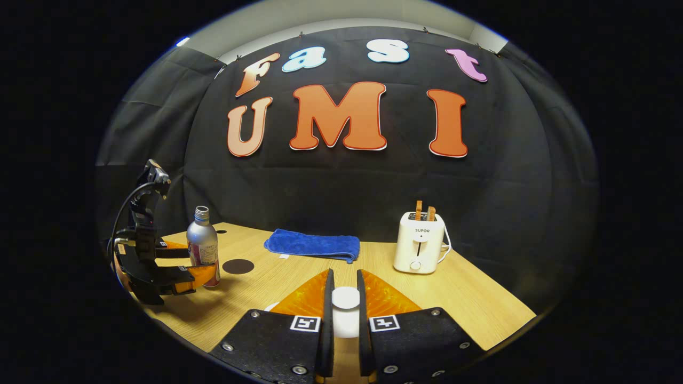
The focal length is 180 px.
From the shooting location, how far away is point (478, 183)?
48.0cm

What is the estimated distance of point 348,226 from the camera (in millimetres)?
651

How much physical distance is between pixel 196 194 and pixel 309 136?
793mm

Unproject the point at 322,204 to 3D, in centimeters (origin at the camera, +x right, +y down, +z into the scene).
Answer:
(-7.8, 3.3, 65.0)

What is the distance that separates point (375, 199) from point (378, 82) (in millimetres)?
523

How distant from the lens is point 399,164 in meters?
0.560

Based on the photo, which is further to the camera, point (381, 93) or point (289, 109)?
point (289, 109)

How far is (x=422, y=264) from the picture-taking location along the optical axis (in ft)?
1.252

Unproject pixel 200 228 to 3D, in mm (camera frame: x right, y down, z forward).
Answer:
(-268, 67, 231)

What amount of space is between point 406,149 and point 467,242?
48.9cm

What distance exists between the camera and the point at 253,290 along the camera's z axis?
0.998 ft

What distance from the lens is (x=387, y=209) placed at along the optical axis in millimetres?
604

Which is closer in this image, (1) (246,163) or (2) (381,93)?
(2) (381,93)

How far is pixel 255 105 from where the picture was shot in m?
0.625

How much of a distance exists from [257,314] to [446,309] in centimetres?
35.7

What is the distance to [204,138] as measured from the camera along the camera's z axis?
72.6 cm

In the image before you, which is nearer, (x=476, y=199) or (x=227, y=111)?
(x=476, y=199)

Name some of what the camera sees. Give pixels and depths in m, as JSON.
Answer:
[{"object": "bottle", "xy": [202, 240], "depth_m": 0.226}, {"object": "dark round coaster", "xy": [238, 266], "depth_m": 0.403}, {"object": "white toaster", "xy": [420, 242], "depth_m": 0.383}, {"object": "folded blue cloth", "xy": [315, 244], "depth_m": 0.594}, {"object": "white teacup lid", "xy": [346, 298], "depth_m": 0.100}]
